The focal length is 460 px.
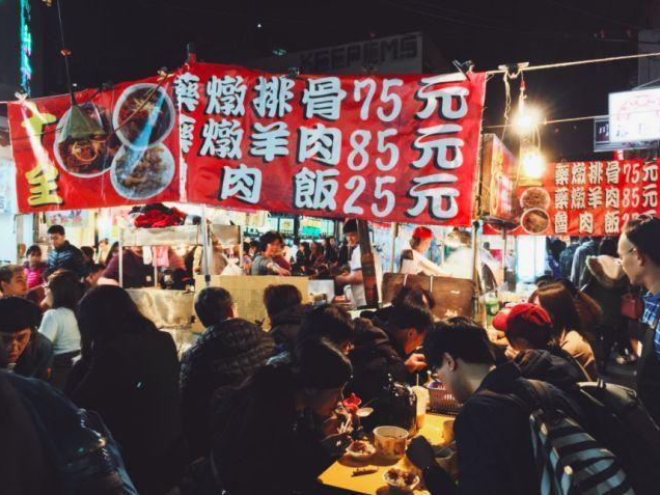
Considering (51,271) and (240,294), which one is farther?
(51,271)

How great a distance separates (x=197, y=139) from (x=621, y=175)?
35.4ft

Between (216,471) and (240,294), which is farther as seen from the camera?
(240,294)

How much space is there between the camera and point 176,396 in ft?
11.8

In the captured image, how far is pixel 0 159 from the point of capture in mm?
11046

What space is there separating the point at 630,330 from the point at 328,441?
9.51 meters

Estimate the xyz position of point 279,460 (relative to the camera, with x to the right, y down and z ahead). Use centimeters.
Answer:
(-28, 117, 249)

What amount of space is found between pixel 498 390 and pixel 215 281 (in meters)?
4.09

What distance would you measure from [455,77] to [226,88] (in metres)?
2.39

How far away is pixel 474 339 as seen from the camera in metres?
2.46

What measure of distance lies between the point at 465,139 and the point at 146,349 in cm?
319

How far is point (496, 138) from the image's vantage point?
16.3 ft

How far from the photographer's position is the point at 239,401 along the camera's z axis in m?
2.63

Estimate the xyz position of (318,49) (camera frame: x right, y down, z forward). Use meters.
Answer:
(-0.57, -9.50, 21.81)

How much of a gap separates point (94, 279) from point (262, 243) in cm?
298

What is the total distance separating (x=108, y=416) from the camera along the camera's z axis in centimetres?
318

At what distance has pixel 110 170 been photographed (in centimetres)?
522

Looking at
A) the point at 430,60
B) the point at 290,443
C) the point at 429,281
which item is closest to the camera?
the point at 290,443

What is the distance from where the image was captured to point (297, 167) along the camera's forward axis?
15.4ft

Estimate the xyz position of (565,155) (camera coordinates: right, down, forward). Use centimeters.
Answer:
(1413, -555, 2738)

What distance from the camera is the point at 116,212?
10.1m

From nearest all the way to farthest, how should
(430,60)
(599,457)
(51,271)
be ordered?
(599,457)
(51,271)
(430,60)
